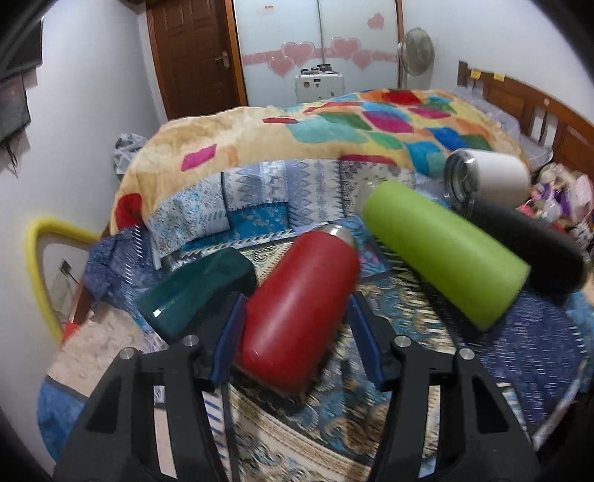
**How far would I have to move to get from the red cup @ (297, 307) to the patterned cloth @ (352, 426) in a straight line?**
Roughly 9.3 centimetres

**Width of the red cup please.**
Roughly 5.5 centimetres

